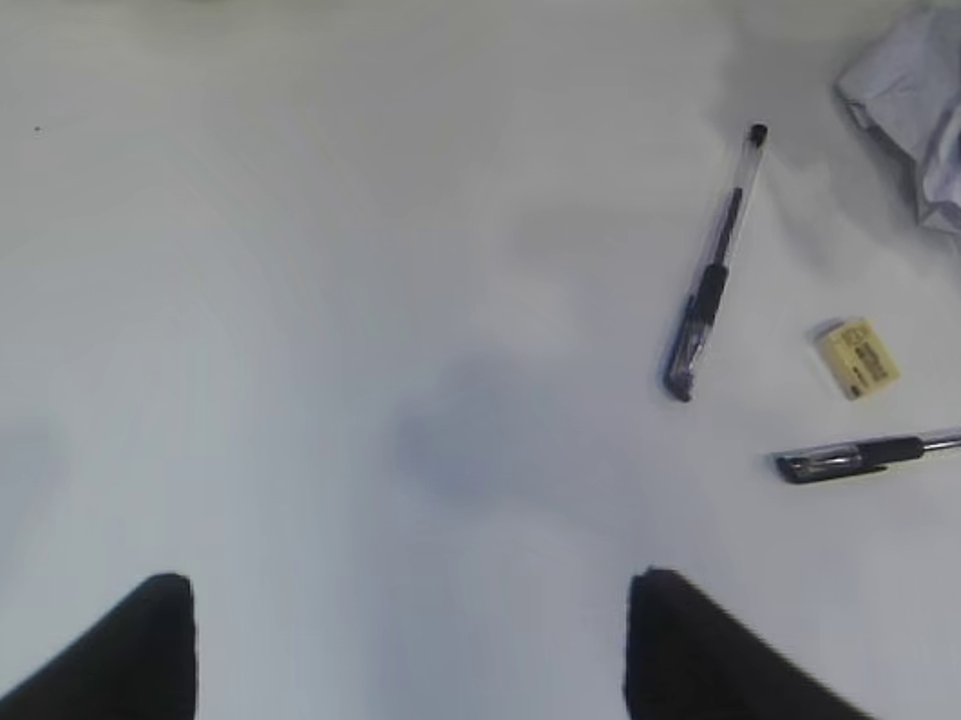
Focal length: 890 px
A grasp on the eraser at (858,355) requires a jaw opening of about 2.4 centimeters.
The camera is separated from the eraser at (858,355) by 40.2 centimeters.
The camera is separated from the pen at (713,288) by 40.4 centimeters.
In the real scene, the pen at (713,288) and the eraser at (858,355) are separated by 7.1 centimeters, point to point.
